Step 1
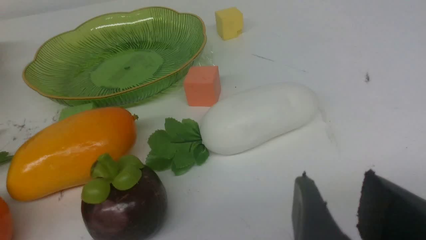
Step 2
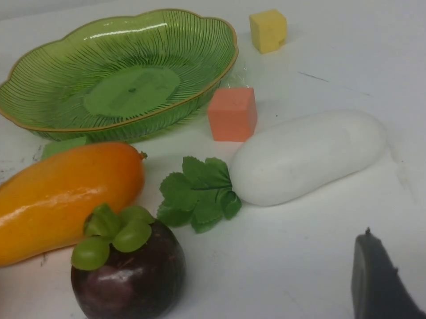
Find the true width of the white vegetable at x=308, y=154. Roughly 5.5 centimetres
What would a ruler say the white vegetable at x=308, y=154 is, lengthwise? Roughly 12.4 centimetres
